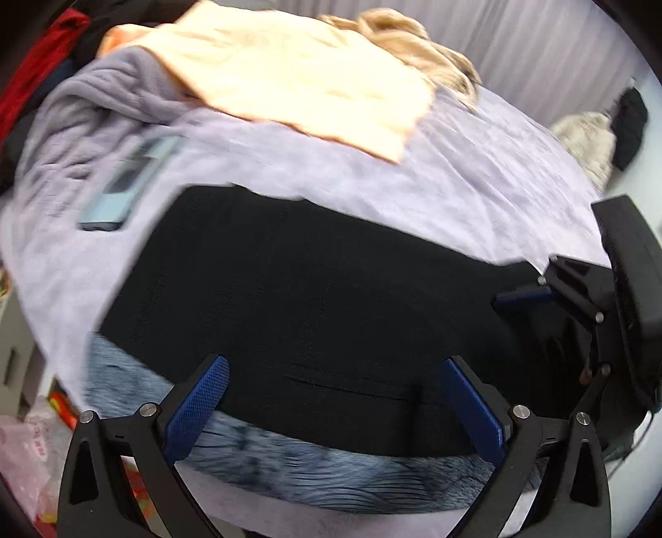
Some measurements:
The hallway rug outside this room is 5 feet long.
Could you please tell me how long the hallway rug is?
The hallway rug is 5 feet long.

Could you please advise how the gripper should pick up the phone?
Gently, by its edges.

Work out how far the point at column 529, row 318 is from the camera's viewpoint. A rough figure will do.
6 in.

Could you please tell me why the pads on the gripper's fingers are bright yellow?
They're blue, not yellow.

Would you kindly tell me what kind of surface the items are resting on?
They are resting on a bed with a pale lilac cover.

